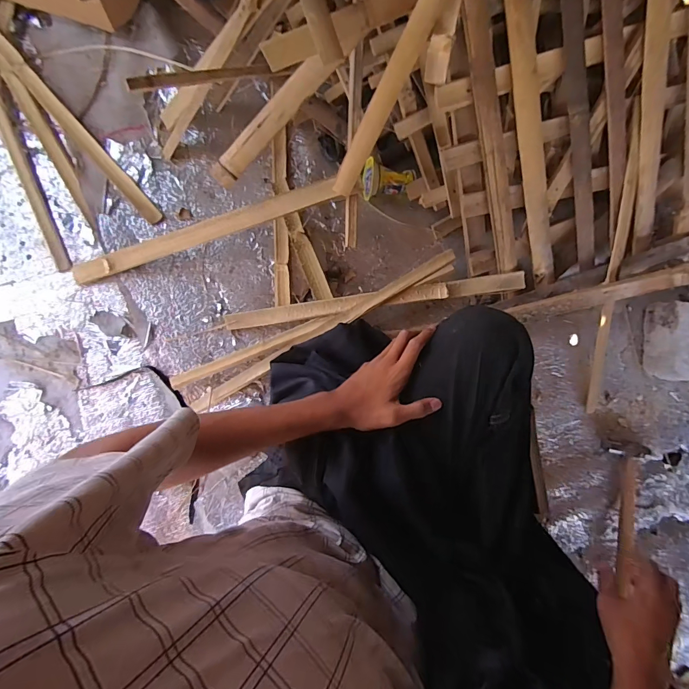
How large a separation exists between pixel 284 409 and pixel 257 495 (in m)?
0.17

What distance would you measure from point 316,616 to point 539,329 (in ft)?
1.99

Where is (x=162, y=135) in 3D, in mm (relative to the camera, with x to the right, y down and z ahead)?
(-333, -386, 688)

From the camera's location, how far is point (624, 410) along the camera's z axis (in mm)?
672

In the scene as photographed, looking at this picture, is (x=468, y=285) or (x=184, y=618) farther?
(x=468, y=285)

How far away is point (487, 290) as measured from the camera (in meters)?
0.63

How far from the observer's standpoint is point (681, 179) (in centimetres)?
59.4

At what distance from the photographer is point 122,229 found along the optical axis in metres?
0.68

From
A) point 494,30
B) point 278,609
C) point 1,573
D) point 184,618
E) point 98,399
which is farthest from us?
point 98,399

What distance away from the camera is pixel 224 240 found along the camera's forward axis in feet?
2.26

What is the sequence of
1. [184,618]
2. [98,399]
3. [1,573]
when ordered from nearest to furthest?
[1,573], [184,618], [98,399]

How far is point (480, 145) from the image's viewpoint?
54.0 centimetres

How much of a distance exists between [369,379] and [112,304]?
48.7 cm

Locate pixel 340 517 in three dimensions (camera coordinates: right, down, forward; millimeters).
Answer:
(-4, 209, 467)

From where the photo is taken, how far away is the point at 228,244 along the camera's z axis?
687 millimetres

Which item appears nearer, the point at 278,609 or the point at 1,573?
the point at 1,573

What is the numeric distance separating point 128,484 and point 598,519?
0.77 m

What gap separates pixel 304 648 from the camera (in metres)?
0.21

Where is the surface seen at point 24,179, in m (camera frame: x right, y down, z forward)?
(-0.572, -0.298, 0.680)

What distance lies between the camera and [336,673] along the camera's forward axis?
217mm

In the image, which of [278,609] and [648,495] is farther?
[648,495]

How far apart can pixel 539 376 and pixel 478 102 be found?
1.518 ft

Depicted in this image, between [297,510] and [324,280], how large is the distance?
369 millimetres
